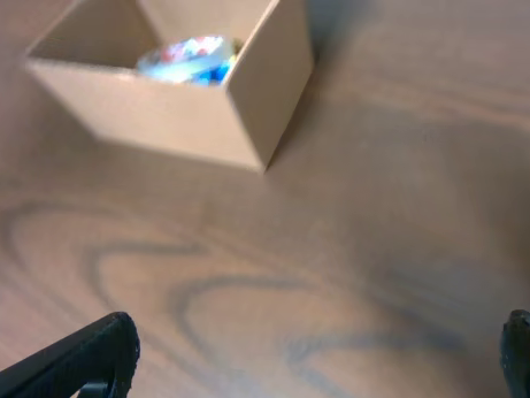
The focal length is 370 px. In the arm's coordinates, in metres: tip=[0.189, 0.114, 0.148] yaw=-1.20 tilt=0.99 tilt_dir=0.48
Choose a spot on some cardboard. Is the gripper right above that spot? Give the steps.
Cardboard: pixel (221, 122)
Going straight down, the gripper lands at: (357, 397)
Offset right in the picture ≈ -0.090 m
Offset up in the picture ≈ 0.182 m
Picture right, in the arm's axes = (cos(yaw), sin(yaw)) = (cos(-1.20), sin(-1.20)) = (0.362, -0.932)
Picture up, in the arm's axes = (-sin(yaw), cos(yaw)) = (0.932, 0.362)
Move = offset right × picture right + offset up × picture up = -0.090 × (0.362, -0.932) + 0.182 × (0.932, 0.362) = (0.137, 0.150) m
New position = tip + move = (0.189, 0.114) + (0.137, 0.150) = (0.326, 0.264) m
Distance to move = √(0.137² + 0.150²) = 0.203 m
Lined up (within 0.02 m)? 0.203 ≥ 0.02, so no
